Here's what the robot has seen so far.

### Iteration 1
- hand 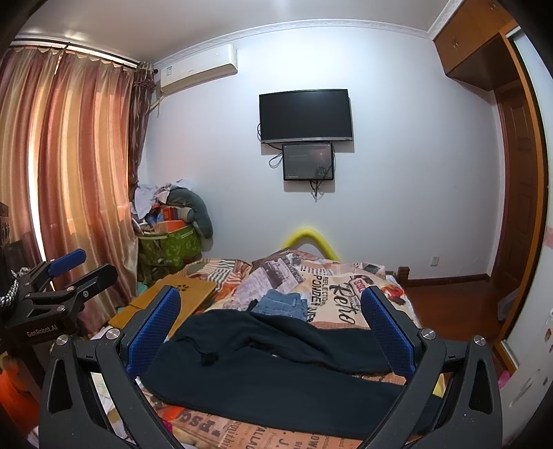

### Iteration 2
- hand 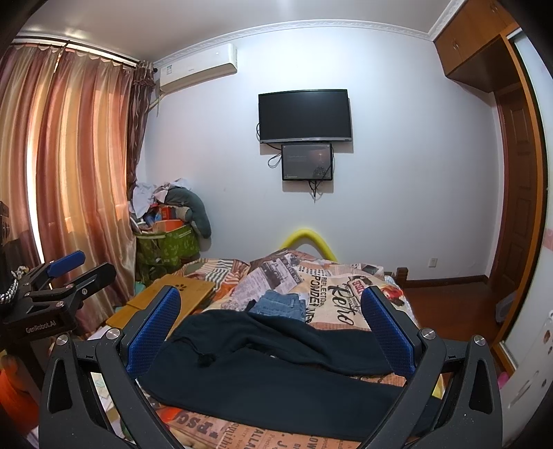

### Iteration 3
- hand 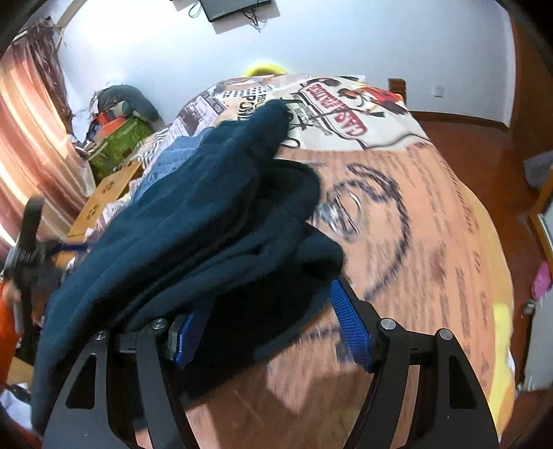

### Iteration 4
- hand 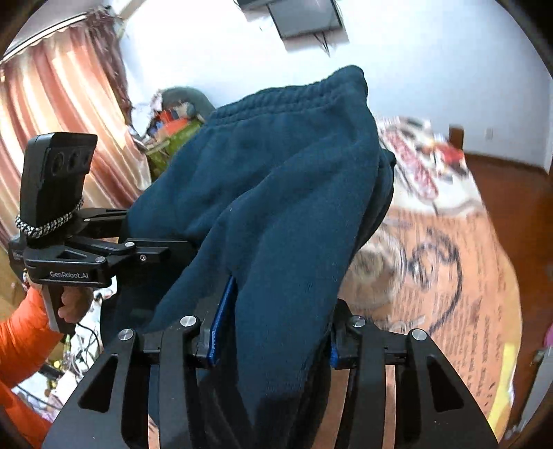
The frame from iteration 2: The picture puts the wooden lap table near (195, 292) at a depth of 0.97 metres.
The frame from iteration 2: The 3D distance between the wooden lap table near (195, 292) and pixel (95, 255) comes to 1.08 metres.
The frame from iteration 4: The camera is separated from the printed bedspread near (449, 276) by 0.21 metres.
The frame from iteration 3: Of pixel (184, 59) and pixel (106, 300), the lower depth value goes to pixel (106, 300).
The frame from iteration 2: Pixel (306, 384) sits 0.37 metres from the camera.
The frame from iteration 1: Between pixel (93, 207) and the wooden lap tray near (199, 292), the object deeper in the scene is pixel (93, 207).
